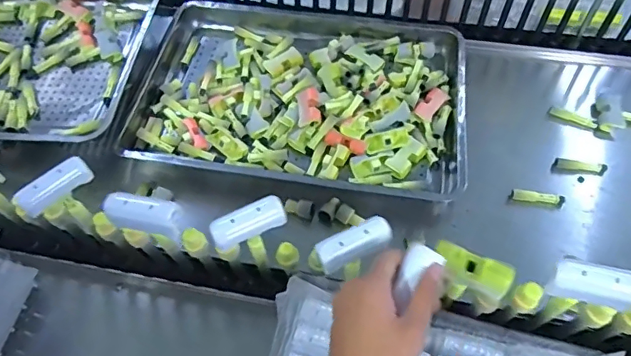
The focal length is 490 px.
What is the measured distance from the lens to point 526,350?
56.8cm

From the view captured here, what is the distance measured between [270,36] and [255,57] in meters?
0.07

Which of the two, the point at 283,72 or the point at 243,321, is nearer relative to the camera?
the point at 243,321

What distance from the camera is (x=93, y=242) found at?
29.82 inches

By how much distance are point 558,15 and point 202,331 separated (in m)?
0.86

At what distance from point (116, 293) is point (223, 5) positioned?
61.2 cm

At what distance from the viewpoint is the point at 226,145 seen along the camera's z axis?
846 millimetres

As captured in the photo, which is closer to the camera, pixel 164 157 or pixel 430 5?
pixel 164 157

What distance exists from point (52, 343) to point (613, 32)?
1.10 m

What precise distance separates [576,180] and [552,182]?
0.04m

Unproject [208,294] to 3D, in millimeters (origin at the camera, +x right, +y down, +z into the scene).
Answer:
(-155, 164, 722)

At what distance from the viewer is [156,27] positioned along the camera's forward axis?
1.04 metres

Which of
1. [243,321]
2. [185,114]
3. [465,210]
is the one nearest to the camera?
[243,321]

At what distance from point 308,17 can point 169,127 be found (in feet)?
1.18

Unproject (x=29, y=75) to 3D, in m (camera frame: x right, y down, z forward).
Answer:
(-0.532, -0.192, 0.893)

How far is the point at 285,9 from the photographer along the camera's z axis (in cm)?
100.2

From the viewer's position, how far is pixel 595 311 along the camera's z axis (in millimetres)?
540

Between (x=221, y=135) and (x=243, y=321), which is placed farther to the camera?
(x=221, y=135)

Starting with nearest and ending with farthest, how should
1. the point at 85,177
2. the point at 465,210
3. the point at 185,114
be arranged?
the point at 85,177 < the point at 465,210 < the point at 185,114

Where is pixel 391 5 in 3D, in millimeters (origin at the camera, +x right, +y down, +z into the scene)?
(156, -355, 971)

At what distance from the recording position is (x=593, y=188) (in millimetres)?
796

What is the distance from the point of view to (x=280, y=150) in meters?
0.84

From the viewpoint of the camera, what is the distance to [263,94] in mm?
890
